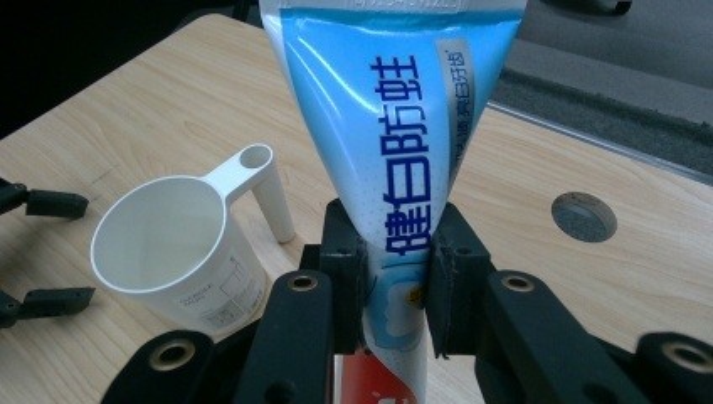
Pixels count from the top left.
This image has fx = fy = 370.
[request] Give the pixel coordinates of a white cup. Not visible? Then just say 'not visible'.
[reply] (172, 248)
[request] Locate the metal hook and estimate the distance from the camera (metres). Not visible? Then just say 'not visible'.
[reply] not visible
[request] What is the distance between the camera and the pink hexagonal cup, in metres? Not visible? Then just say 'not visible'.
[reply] not visible
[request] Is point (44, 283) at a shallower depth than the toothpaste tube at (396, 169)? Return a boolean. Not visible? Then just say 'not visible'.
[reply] false
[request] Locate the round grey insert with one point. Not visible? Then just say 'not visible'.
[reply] (584, 217)
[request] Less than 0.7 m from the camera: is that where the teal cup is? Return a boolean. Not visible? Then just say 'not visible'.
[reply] not visible
